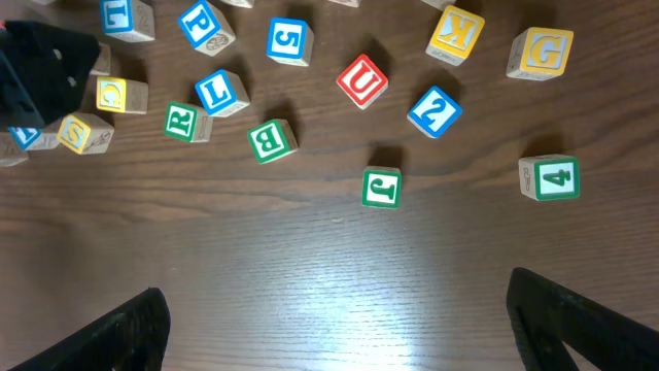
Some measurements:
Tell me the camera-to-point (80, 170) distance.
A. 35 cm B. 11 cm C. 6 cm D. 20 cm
A. 35 cm

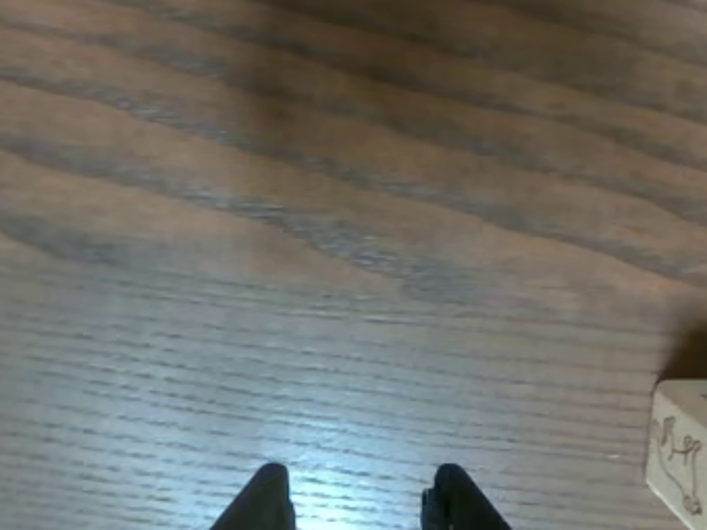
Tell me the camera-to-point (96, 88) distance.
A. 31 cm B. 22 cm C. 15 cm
C. 15 cm

